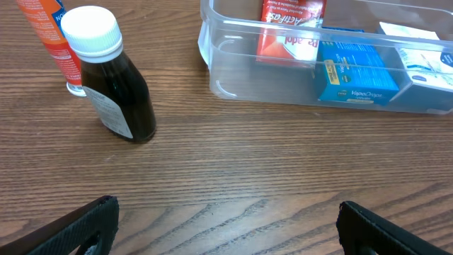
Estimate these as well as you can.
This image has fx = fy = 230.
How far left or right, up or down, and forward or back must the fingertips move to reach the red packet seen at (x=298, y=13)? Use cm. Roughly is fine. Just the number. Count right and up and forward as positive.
(8, 8, 22)
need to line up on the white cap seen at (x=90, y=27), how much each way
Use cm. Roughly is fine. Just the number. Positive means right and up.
(-8, 7)
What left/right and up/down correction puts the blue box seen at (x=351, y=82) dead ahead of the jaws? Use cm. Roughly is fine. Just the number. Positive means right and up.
(13, 1)
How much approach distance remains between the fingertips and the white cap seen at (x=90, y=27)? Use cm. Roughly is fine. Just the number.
7
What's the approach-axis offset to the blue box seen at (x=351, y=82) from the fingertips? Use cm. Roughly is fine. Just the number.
16
